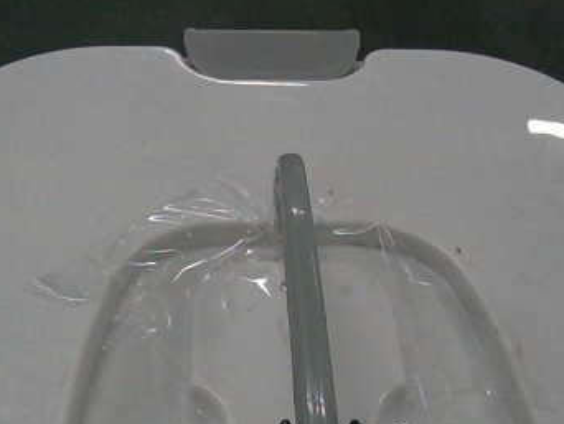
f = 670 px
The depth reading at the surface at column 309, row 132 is 19.7 cm.
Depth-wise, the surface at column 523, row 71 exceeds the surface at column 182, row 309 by 7.7 cm.
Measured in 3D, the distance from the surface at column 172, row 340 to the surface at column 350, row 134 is 8.6 cm.
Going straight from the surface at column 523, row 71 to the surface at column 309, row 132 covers 8.0 cm.
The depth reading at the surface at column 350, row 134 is 19.8 cm.
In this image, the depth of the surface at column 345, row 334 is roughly 14.6 cm.
